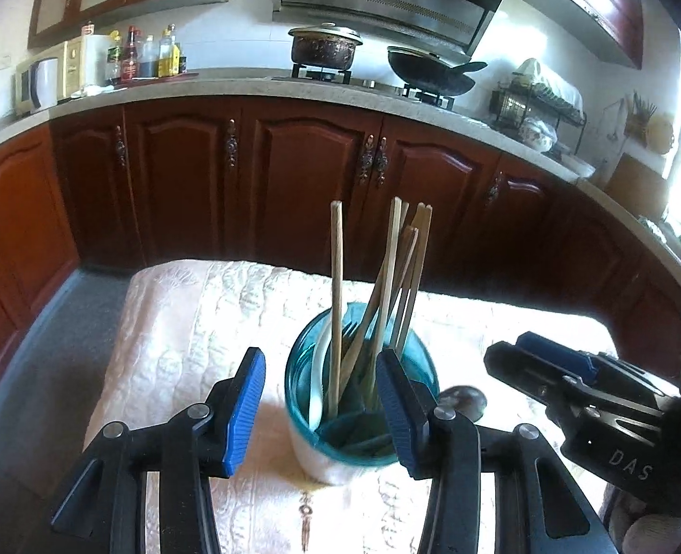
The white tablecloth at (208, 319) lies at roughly 33 cm from the camera.
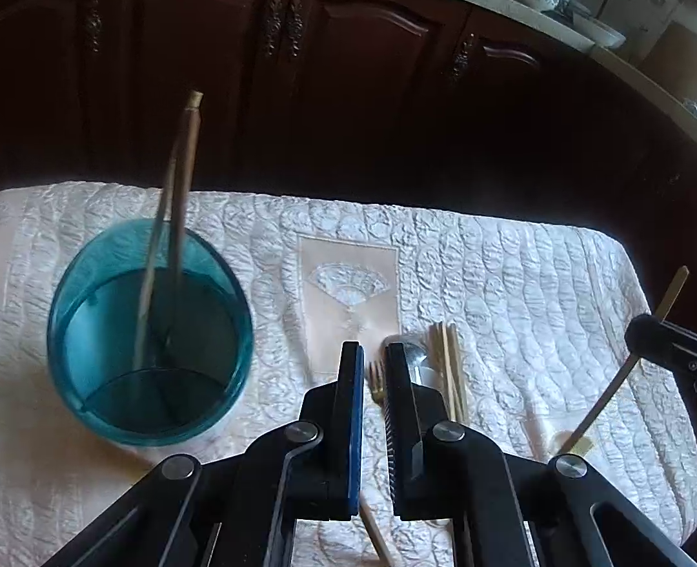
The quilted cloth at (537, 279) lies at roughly 45 cm from the camera.
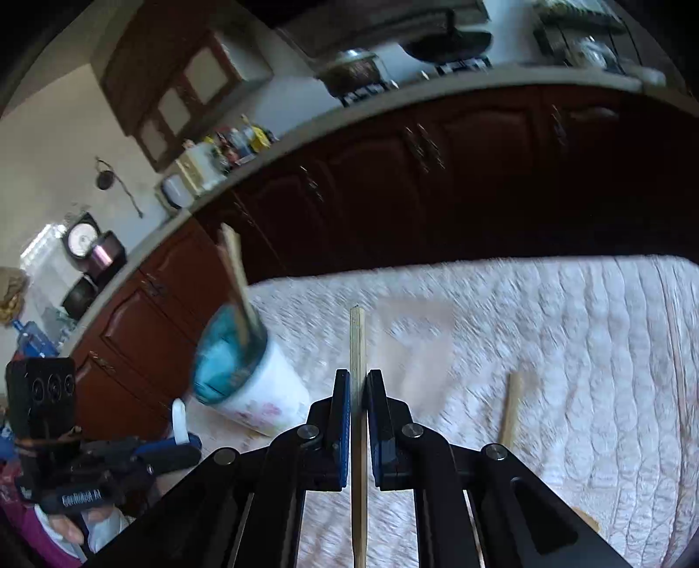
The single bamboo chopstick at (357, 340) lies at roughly 13 cm from the camera.
